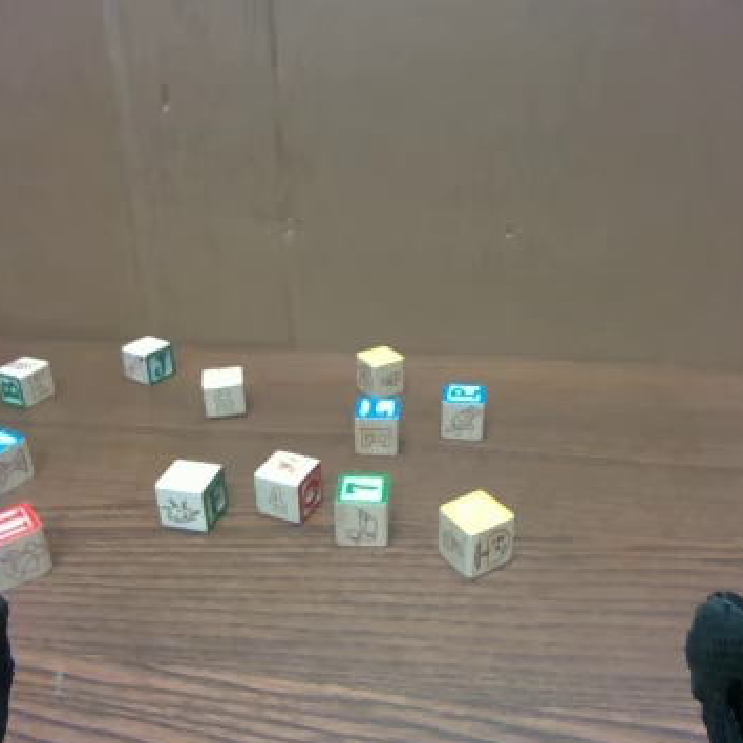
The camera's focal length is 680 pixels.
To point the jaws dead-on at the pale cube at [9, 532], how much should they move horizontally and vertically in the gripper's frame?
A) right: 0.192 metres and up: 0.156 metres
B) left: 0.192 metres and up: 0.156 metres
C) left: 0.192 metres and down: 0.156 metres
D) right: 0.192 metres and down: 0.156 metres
C
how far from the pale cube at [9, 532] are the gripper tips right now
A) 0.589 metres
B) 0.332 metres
B
